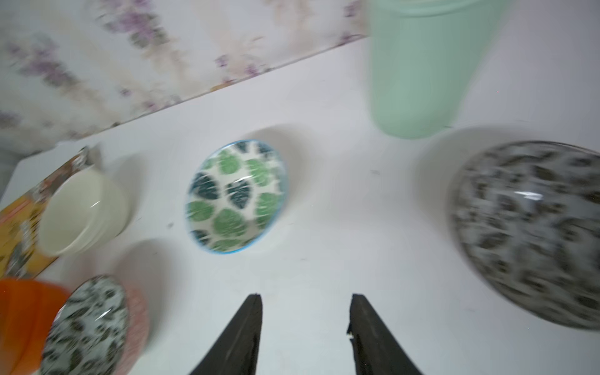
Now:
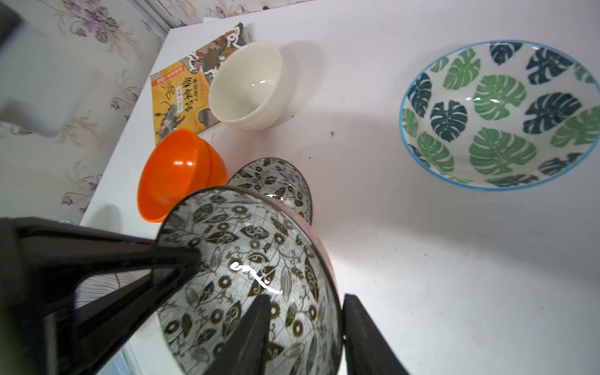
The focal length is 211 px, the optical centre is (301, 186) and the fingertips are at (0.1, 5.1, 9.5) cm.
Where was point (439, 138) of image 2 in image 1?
[236, 209]
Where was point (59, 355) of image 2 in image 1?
out of view
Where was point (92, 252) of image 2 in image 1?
out of view
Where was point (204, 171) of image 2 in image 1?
[26, 320]
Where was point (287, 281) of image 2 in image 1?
out of view
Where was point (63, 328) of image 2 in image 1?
out of view
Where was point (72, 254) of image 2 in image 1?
out of view
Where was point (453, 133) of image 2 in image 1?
[242, 203]
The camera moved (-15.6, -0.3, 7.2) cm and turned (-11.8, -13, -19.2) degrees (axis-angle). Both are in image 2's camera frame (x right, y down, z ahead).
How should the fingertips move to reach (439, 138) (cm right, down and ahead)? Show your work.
In image 1: (236, 209)
Lens distortion: small
Without the rotation = (236, 209) rotated by (11.8, 13, 19.2) degrees = (288, 152)
Shift in x = 288 − 439 = -151 px
Pixels from centre = 288 − 301 = -13 px
Depth = (focal length × move right − pixels from centre × move ahead) / shift = (211 × (-15.6) − (-13) × 7.2) / (-151) = (-3291.6 − (-93.6)) / (-151) = -3198 / (-151) = 21.2 cm
Right of the camera ≈ 13.8 cm
Down from the camera ≈ -4.5 cm
From the fingertips = (right, down, depth) − fingertips = (13.8, -4.5, 21.2) − (0.1, 5.1, 9.5) = (13.7, -9.6, 11.7) cm
Would the fingertips close on that exact spot? no
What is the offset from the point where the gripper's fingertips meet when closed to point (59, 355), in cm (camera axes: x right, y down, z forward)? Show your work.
In image 1: out of view, so can't triangulate
Depth by eye ≈ 8.4 cm
Right of the camera ≈ -9.7 cm
Down from the camera ≈ 6.3 cm
From the fingertips = (right, down, depth) − fingertips = (-9.7, 6.3, 8.4) − (0.1, 5.1, 9.5) = (-9.8, 1.2, -1.1) cm
Would the fingertips close on that exact spot? no
